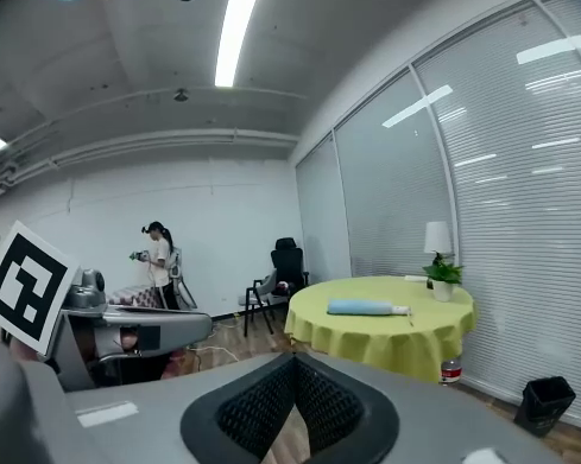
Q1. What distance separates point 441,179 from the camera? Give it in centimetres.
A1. ~98.5 centimetres

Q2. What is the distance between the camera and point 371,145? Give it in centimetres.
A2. ~154.2 centimetres

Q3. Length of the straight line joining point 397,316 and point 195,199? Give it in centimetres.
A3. ~292.1 centimetres

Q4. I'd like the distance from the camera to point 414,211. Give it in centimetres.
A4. ~119.9 centimetres

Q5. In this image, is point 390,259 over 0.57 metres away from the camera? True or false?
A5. True

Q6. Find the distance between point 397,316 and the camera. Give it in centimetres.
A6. ~58.0 centimetres

